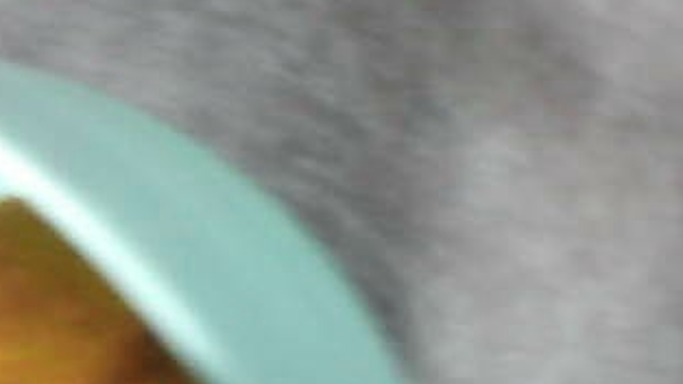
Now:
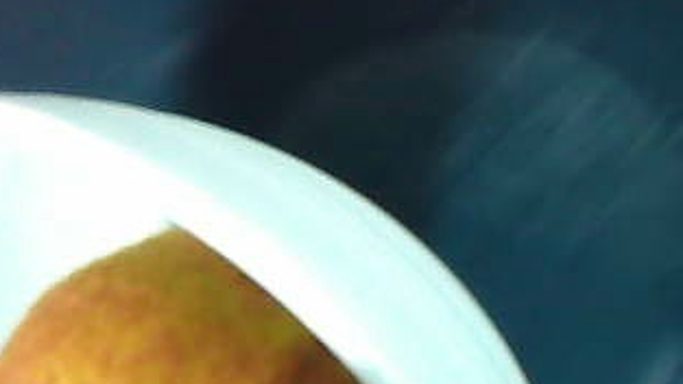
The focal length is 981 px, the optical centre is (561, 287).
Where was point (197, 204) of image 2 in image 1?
moved
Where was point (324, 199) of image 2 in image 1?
moved
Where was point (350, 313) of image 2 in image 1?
moved
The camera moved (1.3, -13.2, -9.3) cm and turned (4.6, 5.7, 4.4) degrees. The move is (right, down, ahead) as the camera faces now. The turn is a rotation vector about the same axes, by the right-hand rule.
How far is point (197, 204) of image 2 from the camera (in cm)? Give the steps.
Same point in image 1: it moved, so can't triangulate
Depth: about 8.3 cm
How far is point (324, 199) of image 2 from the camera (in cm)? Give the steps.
Same point in image 1: it moved, so can't triangulate
Depth: about 10.7 cm
